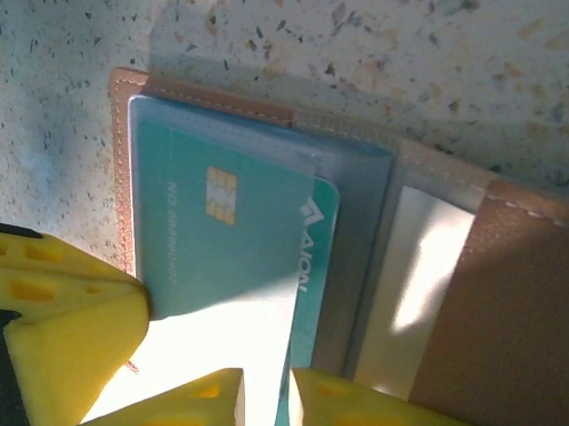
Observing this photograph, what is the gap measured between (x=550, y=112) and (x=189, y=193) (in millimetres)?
68

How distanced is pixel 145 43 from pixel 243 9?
3.5 cm

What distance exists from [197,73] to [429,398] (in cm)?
8.5

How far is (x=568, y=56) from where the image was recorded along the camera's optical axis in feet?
0.210

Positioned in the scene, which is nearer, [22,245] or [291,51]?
[291,51]

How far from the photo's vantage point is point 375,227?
0.076 metres

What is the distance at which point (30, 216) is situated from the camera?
0.192 m

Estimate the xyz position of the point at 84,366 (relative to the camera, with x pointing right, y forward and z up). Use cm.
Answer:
(-4.5, 9.7, -3.5)

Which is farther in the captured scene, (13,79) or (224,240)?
(13,79)

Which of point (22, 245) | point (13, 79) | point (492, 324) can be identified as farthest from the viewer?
point (13, 79)

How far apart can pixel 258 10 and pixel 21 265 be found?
80 millimetres

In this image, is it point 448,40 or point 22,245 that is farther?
point 22,245

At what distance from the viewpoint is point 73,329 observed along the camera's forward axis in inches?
3.65

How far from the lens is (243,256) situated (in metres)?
0.092

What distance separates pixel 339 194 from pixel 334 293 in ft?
0.062

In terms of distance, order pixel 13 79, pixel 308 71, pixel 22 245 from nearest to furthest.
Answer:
pixel 308 71, pixel 22 245, pixel 13 79

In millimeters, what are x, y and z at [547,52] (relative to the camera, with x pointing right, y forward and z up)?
(37, 65, 23)

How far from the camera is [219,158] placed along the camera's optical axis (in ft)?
0.293

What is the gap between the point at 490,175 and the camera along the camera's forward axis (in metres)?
0.066

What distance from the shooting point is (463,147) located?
0.075 m

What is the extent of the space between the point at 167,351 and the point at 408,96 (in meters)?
0.092

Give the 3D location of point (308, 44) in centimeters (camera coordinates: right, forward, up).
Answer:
(0.5, 8.8, 3.3)

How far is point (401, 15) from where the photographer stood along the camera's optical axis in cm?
7.6
